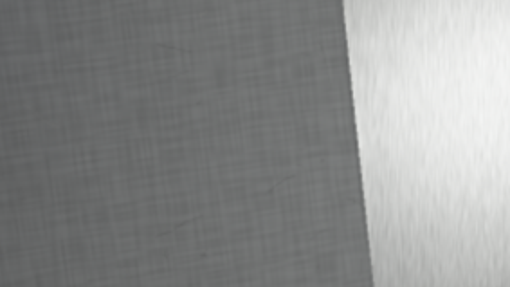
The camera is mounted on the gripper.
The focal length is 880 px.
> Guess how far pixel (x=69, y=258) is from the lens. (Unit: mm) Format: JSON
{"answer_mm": 350}
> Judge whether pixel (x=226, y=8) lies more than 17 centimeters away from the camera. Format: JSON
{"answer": true}
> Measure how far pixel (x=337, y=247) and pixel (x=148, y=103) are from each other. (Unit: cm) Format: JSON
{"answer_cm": 10.2}
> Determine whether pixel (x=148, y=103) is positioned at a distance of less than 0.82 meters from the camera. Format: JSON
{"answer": true}
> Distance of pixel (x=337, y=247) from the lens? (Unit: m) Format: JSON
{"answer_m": 0.382}
